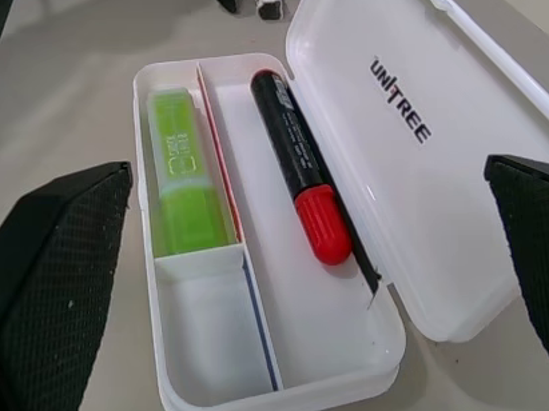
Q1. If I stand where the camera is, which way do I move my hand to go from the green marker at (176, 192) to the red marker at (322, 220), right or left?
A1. Right

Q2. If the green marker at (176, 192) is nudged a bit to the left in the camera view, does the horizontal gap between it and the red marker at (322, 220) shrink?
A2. No

